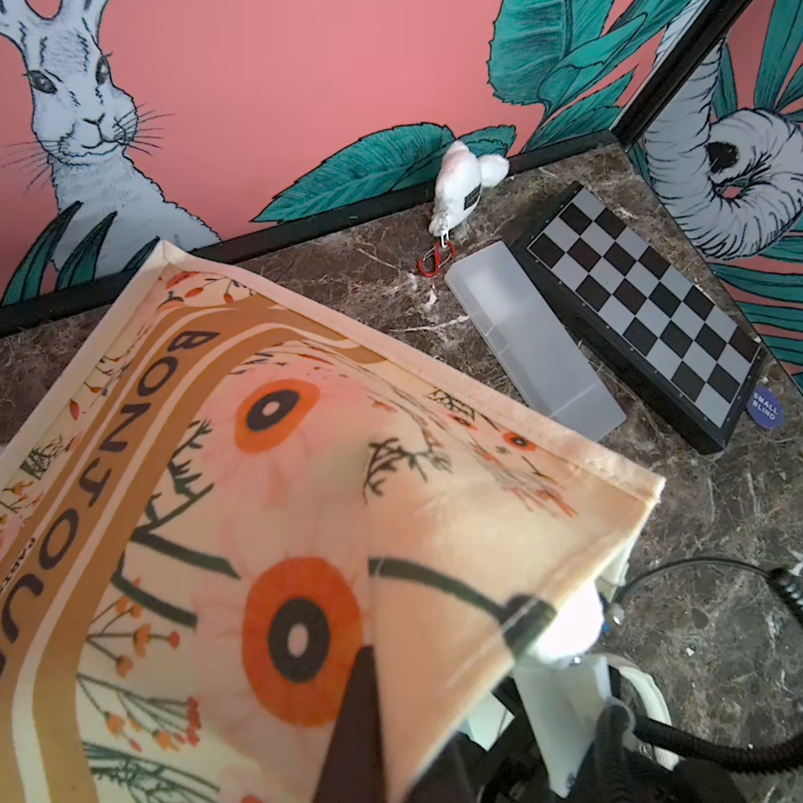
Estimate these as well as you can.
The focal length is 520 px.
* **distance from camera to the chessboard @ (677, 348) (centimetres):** 54.2
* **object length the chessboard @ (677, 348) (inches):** 10.8
